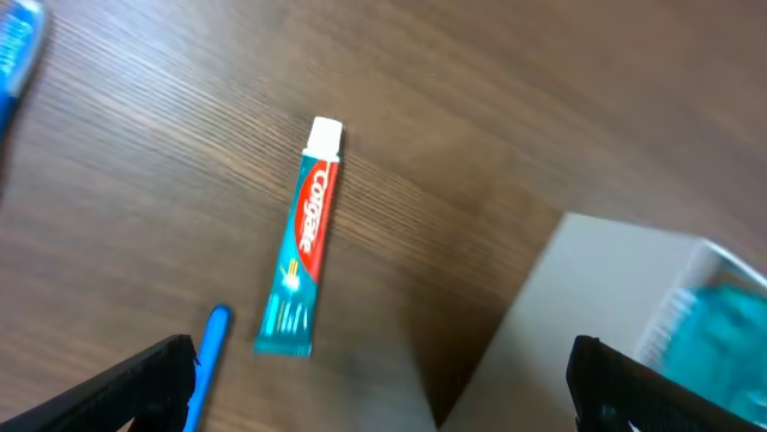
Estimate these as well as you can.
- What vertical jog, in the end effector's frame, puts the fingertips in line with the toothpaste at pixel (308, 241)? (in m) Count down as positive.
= +0.037
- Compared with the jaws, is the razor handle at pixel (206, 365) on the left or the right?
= left
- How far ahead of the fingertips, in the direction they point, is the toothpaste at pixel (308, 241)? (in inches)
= 4.8
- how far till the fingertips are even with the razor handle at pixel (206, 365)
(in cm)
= 9.3
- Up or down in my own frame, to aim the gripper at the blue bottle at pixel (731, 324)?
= down
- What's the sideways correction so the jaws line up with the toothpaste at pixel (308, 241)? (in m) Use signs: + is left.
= +0.042
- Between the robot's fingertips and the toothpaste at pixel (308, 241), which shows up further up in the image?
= the toothpaste at pixel (308, 241)
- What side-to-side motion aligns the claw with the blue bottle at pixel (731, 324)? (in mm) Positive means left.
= -151
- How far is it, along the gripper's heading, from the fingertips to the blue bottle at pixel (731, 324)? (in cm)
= 5.9
